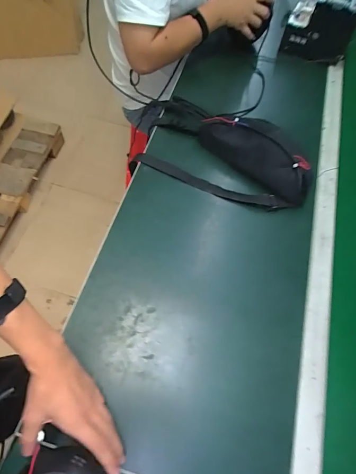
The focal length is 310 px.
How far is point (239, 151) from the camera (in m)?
0.651
